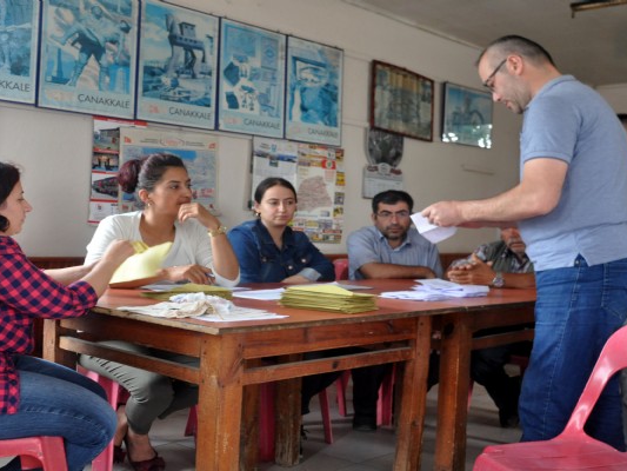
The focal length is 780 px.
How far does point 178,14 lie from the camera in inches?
168

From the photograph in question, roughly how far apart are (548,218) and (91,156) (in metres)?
2.60

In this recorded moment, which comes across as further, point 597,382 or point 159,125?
point 159,125

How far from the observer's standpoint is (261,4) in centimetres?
475

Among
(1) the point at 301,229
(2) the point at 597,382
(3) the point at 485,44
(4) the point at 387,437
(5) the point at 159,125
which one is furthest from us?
(3) the point at 485,44

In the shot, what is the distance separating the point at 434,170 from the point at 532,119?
425cm

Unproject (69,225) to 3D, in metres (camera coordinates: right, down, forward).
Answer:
(-1.23, -0.05, 3.88)

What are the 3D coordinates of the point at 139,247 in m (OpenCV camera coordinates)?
(-0.55, 0.04, 2.44)

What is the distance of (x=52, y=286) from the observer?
74.0 inches

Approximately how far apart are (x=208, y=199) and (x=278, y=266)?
940mm

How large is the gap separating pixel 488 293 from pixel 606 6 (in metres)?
2.85

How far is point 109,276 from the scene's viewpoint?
2.10 metres

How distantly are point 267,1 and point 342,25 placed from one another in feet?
2.35

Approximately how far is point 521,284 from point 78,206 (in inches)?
86.2

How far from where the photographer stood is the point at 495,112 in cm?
696

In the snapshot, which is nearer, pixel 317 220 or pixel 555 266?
pixel 555 266

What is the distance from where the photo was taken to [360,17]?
5.45 m

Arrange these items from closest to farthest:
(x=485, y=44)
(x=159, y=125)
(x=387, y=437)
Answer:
(x=387, y=437)
(x=159, y=125)
(x=485, y=44)

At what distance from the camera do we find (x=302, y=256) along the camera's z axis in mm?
3905

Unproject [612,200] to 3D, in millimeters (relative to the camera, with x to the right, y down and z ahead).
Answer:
(768, -89, 2027)

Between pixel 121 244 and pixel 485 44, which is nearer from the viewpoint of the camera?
pixel 121 244

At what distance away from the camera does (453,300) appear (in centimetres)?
280

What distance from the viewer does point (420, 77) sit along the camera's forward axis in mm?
6009
